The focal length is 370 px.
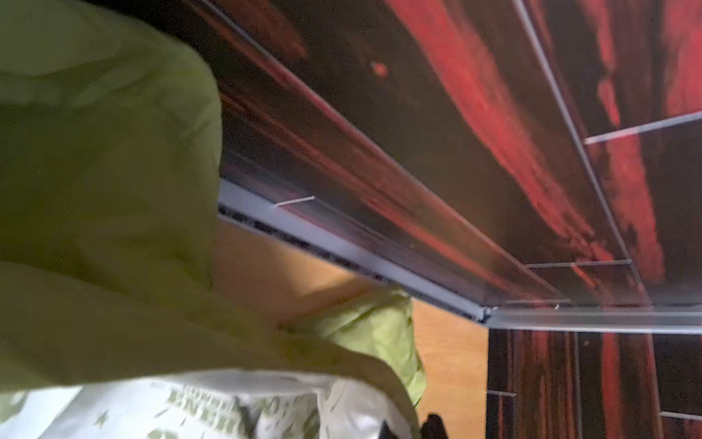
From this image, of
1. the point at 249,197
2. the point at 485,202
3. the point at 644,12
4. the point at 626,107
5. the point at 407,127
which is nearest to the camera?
the point at 644,12

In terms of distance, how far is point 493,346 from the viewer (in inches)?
26.91

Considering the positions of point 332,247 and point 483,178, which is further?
point 332,247

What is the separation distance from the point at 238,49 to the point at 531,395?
2.209 feet

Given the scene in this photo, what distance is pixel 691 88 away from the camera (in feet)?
0.457

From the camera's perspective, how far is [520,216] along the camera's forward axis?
0.286m

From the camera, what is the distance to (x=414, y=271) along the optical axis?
0.507 meters

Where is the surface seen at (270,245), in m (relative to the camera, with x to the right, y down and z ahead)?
(-0.069, 0.023, 0.351)

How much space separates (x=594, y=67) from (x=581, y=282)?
1.234 feet

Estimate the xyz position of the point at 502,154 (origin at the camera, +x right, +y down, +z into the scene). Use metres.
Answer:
(0.093, -0.037, 0.213)

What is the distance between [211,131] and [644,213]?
294mm

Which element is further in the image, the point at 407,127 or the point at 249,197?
the point at 249,197

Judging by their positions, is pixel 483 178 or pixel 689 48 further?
pixel 483 178

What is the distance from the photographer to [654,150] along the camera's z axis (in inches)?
7.06

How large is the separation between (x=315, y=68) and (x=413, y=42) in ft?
0.172

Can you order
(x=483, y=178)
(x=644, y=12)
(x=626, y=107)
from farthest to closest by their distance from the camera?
(x=483, y=178)
(x=626, y=107)
(x=644, y=12)

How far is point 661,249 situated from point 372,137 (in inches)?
11.29

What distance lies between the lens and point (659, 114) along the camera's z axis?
0.512ft

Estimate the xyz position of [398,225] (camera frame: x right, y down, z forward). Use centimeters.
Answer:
(5.0, 0.6, 36.2)

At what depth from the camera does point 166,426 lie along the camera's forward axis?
0.216m

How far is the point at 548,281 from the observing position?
1.506ft

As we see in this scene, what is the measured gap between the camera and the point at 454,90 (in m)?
0.173

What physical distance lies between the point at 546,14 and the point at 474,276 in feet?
1.334
